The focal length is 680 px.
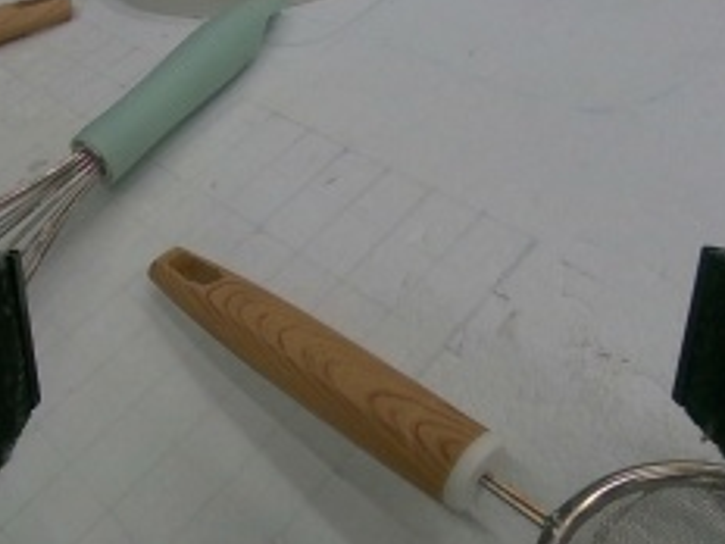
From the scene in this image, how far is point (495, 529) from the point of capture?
0.547ft

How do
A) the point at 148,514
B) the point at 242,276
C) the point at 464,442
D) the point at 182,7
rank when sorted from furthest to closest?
the point at 182,7 > the point at 242,276 > the point at 148,514 > the point at 464,442

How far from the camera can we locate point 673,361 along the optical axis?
189 millimetres

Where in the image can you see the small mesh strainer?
(432, 426)

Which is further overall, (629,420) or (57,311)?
(57,311)

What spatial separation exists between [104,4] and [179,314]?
221 millimetres

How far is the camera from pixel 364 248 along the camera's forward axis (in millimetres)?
224

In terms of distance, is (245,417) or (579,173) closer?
(245,417)

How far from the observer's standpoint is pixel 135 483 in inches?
7.14

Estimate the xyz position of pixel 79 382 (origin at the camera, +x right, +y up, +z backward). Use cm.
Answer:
(-8.7, -3.4, -20.2)

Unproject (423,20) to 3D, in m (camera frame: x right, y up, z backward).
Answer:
(0.026, 0.111, -0.300)

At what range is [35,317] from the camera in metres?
0.220

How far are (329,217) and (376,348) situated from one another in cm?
5.5

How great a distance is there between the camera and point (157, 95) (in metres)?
0.253

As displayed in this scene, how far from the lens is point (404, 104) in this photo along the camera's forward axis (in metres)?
0.266

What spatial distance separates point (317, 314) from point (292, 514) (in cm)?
6.1

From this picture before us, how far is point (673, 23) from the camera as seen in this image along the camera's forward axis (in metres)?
0.277

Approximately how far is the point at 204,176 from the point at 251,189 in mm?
21
